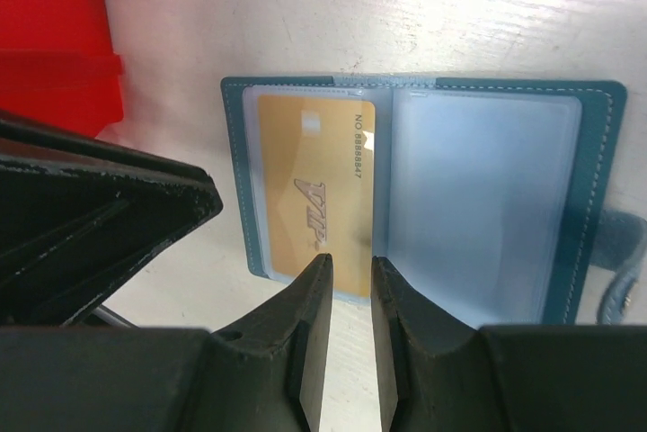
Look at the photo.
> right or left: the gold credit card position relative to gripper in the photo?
left
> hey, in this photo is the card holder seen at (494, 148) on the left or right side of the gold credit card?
right
